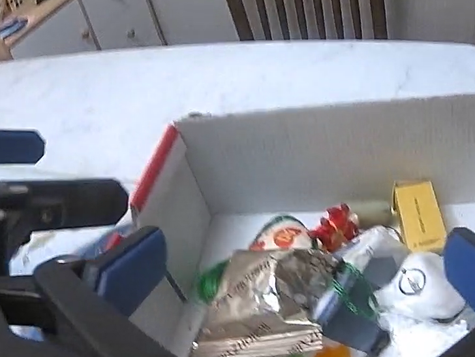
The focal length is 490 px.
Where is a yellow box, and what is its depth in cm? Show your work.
Pixel: (414, 200)
Edge pixels: (400, 222), (440, 210)
Size in pixels = √((440 − 400)² + (222 − 210)²) = 42 px
Physical size ≈ 3.2 cm
Distance from the camera = focal length × physical size ÷ size in pixels = 490 × 3.2 ÷ 42 = 37.3 cm
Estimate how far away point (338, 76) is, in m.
0.606
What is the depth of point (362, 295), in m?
0.290
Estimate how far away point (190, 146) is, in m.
0.401
